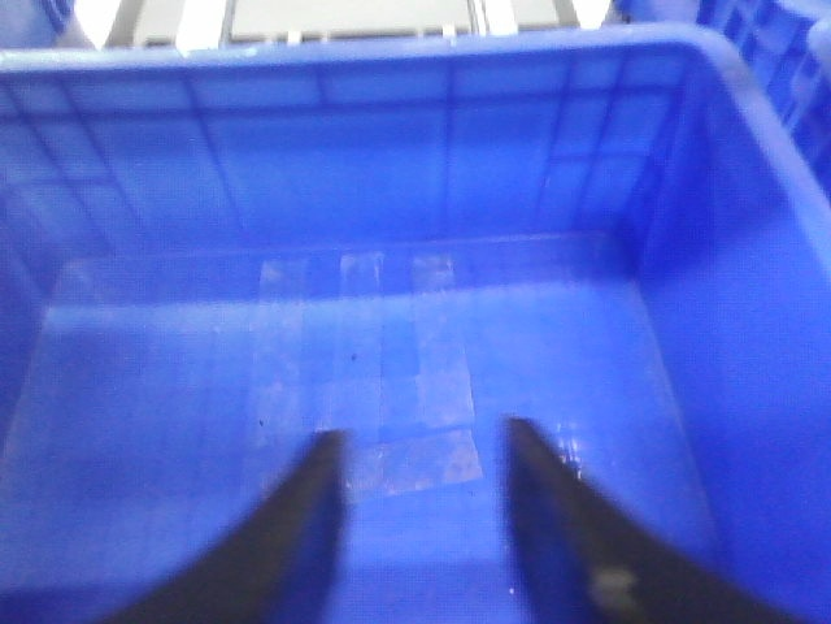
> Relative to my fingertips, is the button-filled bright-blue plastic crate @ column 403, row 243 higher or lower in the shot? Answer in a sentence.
In the shot, the button-filled bright-blue plastic crate @ column 403, row 243 appears higher than the fingertips.
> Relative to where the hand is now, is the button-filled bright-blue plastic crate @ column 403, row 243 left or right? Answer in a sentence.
Measured against the claw, the button-filled bright-blue plastic crate @ column 403, row 243 lies left.
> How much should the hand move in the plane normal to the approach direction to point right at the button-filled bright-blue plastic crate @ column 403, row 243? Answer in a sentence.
In the end effector's frame, pointing the fingers straight at the button-filled bright-blue plastic crate @ column 403, row 243 calls for a shift of 1.2 centimetres to the left and 5.2 centimetres down.
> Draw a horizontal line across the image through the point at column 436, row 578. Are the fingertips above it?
Yes.
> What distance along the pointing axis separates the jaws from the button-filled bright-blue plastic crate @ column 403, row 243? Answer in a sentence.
The approach-axis offset between the TCP and the button-filled bright-blue plastic crate @ column 403, row 243 is 34.0 centimetres.
